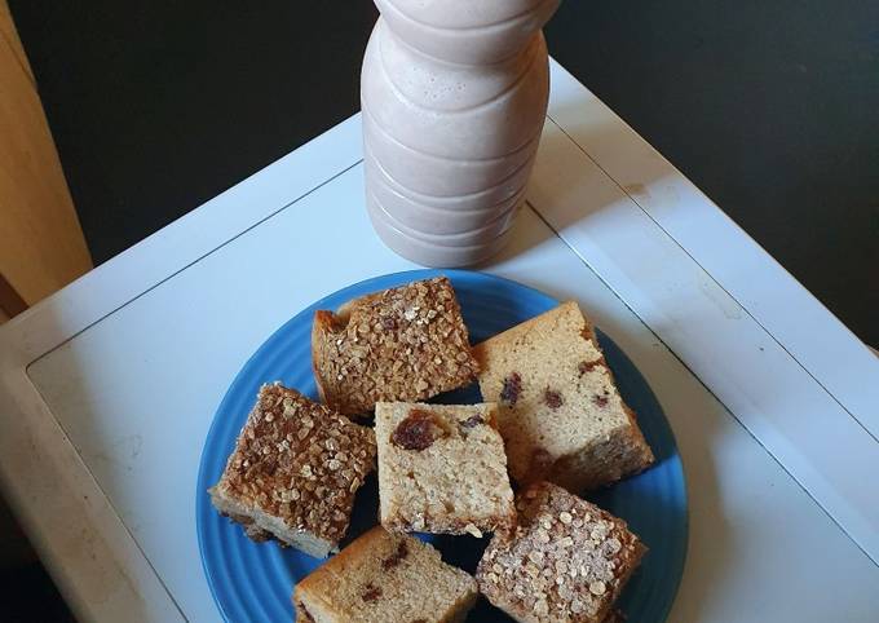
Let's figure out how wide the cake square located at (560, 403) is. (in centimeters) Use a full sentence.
The width across the cake square located at (560, 403) works out to 4.8 cm.

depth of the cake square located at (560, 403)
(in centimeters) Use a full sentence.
Relative to the camera, the cake square located at (560, 403) sits at a depth of 53.6 cm.

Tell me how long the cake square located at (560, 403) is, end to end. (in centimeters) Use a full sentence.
The overall length of the cake square located at (560, 403) works out to 7.0 cm.

